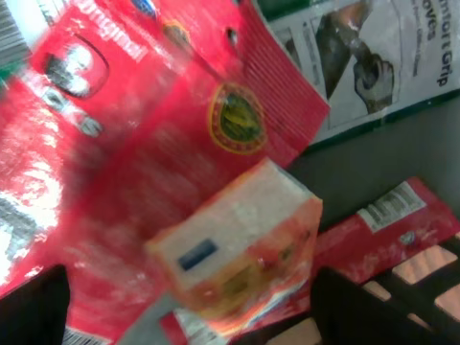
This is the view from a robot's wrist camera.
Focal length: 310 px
<question>How far in the gripper's pointing direction does the red snack packet seen at (126, 125) lie beyond the fingertips, in cm? Leave out the unit.</question>
<answer>3.0</answer>
<question>Sideways distance, fingertips to the red snack packet seen at (126, 125), in cm?</question>
<answer>2.0 to the left</answer>
<question>Using the camera on my hand, how far up or down is the red snack packet seen at (126, 125) from where I point, in cm?</question>
<answer>4.1 up</answer>
